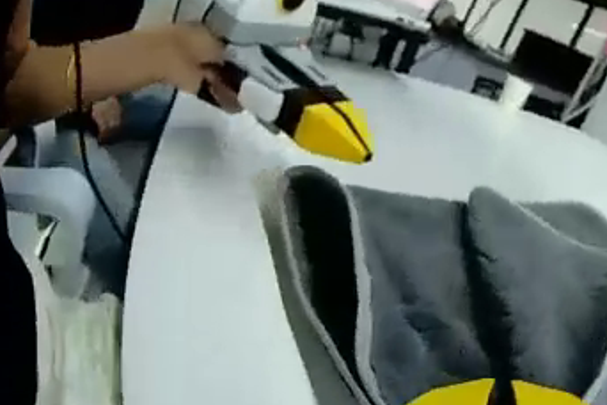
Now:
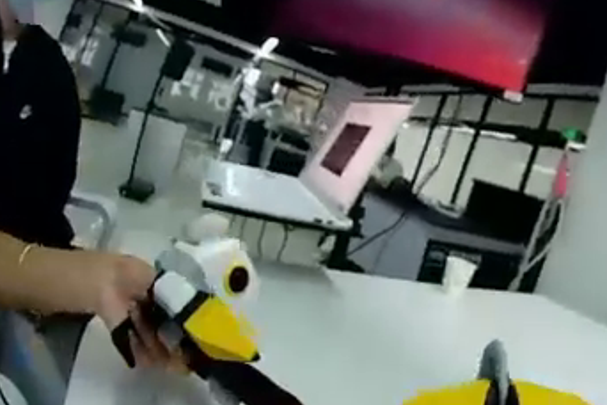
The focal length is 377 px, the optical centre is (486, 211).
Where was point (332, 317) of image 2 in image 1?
[406, 104]
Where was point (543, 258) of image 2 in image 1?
[587, 110]
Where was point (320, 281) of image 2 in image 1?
[388, 78]
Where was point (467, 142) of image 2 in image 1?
out of view
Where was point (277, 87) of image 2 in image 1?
out of view
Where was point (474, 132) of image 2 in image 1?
out of view
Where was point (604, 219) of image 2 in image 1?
out of view
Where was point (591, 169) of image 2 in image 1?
out of view
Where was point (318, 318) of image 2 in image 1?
[394, 103]
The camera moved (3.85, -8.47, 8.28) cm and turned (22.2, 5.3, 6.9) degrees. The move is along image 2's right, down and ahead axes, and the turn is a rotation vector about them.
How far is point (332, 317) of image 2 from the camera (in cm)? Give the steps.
In image 1: (406, 104)
Lens distortion: too large to triangulate
Depth ≈ 53.7 cm
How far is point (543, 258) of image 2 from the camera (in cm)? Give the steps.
In image 1: (587, 110)
Lens distortion: small
Corrected for the turn = (587, 110) rotated by (-22.2, -5.3, -6.9) degrees = (544, 250)
Parallax in y = 250 - 258 = -8 px, too small to triangulate
Depth ≈ 339.8 cm
